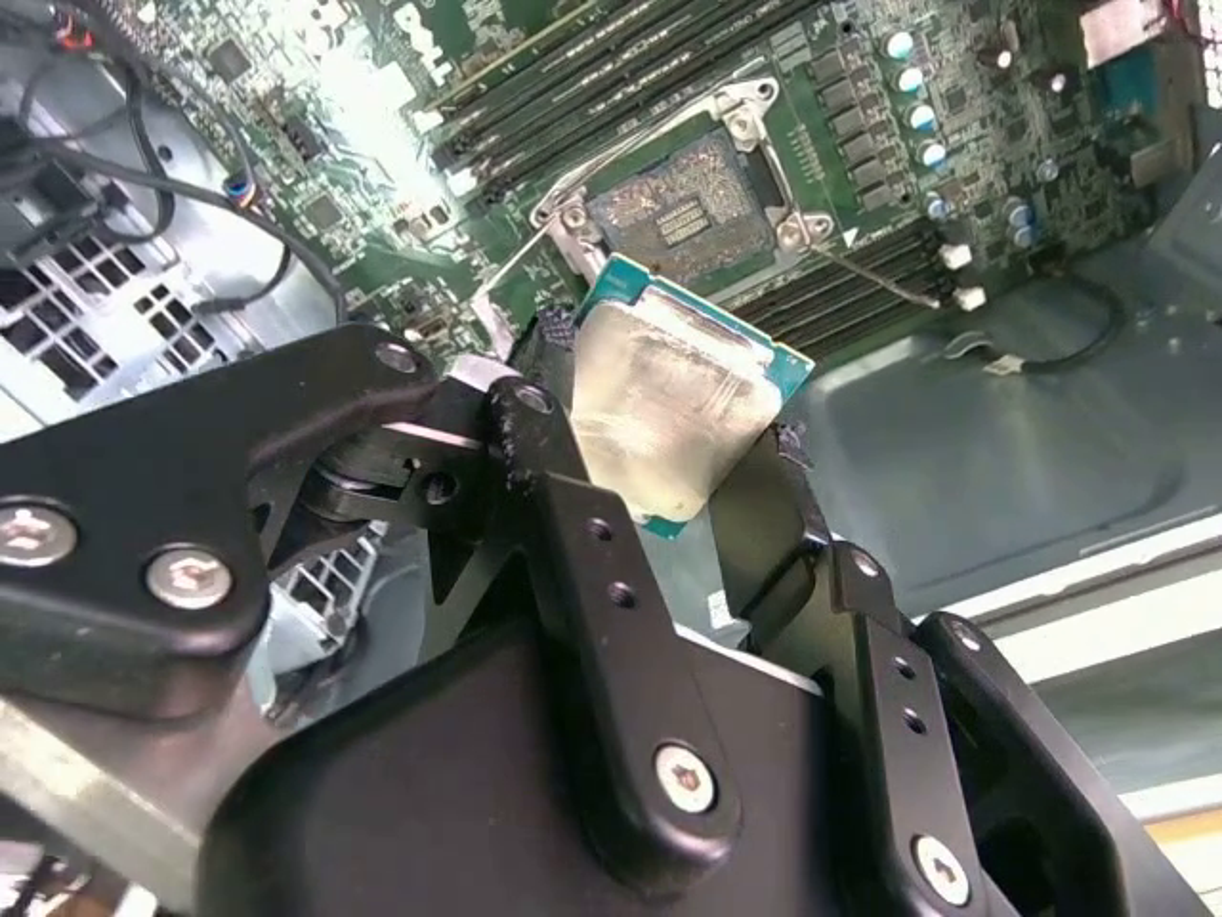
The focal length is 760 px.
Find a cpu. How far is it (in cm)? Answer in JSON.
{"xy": [669, 409], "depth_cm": 14.6}
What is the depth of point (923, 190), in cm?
28.6
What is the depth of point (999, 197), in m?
0.29
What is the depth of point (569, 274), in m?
0.31
